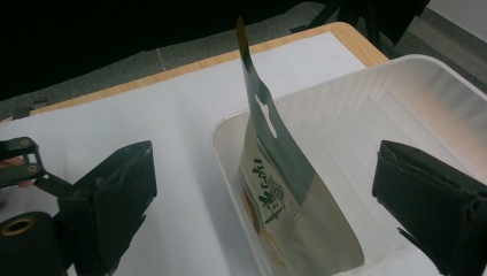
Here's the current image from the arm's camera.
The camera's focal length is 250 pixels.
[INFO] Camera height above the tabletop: 257 mm
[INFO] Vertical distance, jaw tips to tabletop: 159 mm
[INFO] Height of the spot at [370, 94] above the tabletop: 59 mm
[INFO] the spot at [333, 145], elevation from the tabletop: 30 mm
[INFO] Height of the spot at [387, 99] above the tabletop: 56 mm
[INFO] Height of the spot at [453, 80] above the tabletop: 89 mm
